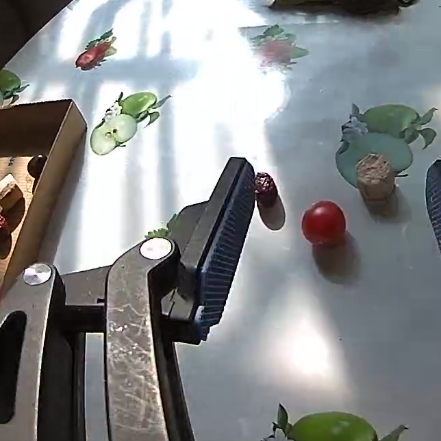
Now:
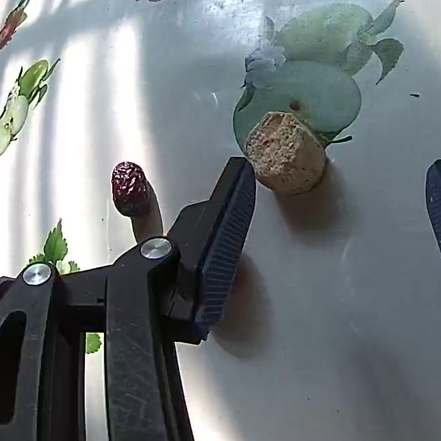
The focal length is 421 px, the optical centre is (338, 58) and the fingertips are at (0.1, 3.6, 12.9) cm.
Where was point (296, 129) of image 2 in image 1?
[387, 163]
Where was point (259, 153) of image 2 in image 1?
[365, 173]
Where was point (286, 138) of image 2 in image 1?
[381, 167]
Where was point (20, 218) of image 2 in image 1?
[137, 206]
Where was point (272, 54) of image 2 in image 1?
[359, 126]
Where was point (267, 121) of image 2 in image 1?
[369, 158]
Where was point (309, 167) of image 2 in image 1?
[390, 183]
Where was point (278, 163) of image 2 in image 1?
[376, 178]
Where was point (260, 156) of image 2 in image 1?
[365, 174]
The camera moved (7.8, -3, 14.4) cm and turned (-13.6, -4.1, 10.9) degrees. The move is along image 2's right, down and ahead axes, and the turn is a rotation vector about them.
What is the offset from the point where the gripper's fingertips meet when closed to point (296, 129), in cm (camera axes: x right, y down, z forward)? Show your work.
Same point in image 1: (387, 163)
Lens distortion: small
With the camera's turn undone = (387, 163) rotated by (13.6, 4.1, -10.9) degrees = (425, 48)
Disparity in x = 425 − 296 = 129 px
Pixels from centre = 425 − 338 = 87 px
Depth = (focal length × move right − pixels from centre × move ahead) ÷ disparity = (421 × 7.8 − 87 × 14.4) ÷ 129 = (3283.8 − 1252.8) ÷ 129 = 2031 ÷ 129 = 15.7 cm
Right of the camera = (x − centre x) × depth ÷ focal length = (296 − 338) × 15.7 ÷ 421 = -1.6 cm
Down from the camera = (y − centre y) × depth ÷ focal length = (129 − 58) × 15.7 ÷ 421 = 2.6 cm
From the fingertips = (right, down, depth) − fingertips = (-1.6, 2.6, 15.7) − (0.1, 3.6, 12.9) = (-1.7, -1.0, 2.8) cm
Is that point where the fingertips would close? no
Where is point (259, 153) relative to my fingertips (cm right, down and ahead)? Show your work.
Same point in image 1: (365, 173)
Lens distortion: small
With the camera's turn undone = (365, 173) rotated by (13.6, 4.1, -10.9) degrees = (405, 62)
Disparity in x = 405 − 259 = 146 px
Pixels from centre = 405 − 338 = 67 px
Depth = (focal length × move right − pixels from centre × move ahead) ÷ disparity = (421 × 7.8 − 67 × 14.4) ÷ 146 = (3283.8 − 964.8) ÷ 146 = 2319 ÷ 146 = 15.9 cm
Right of the camera = (x − centre x) × depth ÷ focal length = (259 − 338) × 15.9 ÷ 421 = -3.0 cm
Down from the camera = (y − centre y) × depth ÷ focal length = (153 − 58) × 15.9 ÷ 421 = 3.6 cm
From the fingertips = (right, down, depth) − fingertips = (-3.0, 3.6, 15.9) − (0.1, 3.6, 12.9) = (-3.1, 0.0, 3.0) cm
Is that point where the fingertips would close? no
